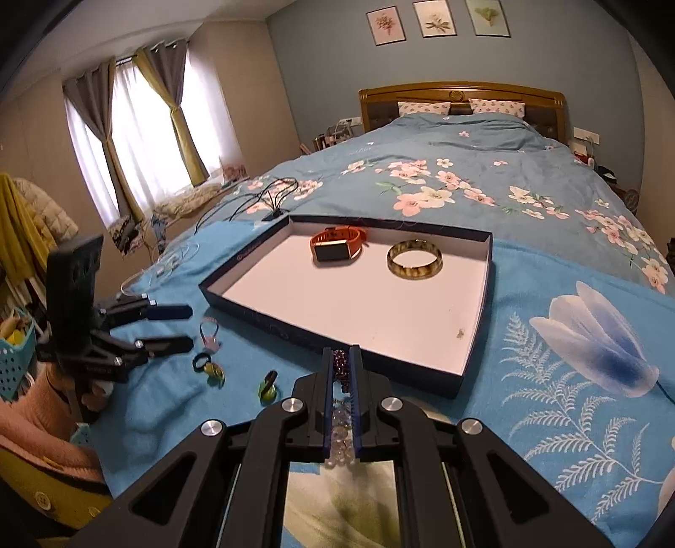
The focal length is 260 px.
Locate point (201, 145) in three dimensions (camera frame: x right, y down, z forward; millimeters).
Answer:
(-1419, -1516, 2084)

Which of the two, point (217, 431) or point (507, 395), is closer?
point (217, 431)

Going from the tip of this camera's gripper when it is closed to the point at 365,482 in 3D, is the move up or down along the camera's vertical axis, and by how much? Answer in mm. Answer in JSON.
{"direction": "down", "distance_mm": 79}

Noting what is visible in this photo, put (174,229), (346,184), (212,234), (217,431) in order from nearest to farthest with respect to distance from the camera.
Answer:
(217,431), (212,234), (346,184), (174,229)

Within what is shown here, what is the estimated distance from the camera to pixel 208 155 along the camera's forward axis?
7.226 ft

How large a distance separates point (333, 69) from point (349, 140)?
1207 millimetres

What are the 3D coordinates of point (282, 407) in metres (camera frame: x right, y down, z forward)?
(-0.018, 0.037, 0.076)

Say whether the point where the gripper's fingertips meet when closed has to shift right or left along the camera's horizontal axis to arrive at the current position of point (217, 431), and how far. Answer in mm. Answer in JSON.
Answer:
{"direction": "left", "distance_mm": 37}

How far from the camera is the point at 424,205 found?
0.51 metres

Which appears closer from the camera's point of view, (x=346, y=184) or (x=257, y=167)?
(x=346, y=184)

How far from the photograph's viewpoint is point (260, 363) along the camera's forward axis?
0.715 ft

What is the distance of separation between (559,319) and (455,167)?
0.75 metres

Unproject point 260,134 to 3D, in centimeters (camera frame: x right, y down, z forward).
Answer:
(-81.6, -162.9, 223.7)

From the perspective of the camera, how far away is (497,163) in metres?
0.80

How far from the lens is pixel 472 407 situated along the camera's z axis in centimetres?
14.6

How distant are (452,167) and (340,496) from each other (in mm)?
907

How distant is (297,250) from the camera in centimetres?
35.9

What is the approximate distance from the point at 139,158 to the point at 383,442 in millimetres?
2713

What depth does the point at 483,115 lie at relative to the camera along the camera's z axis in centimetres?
128.8

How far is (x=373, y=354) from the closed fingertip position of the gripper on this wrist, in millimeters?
43

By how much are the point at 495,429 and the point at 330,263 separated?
0.820ft

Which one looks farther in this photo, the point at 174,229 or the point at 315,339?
the point at 174,229

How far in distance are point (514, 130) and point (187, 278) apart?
184.6 cm

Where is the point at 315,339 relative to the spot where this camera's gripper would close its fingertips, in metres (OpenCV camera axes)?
(-0.019, 0.000, 0.066)

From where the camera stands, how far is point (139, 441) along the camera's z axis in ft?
0.53

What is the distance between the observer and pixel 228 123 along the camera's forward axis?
6.419ft

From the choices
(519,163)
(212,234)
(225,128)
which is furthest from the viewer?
(225,128)
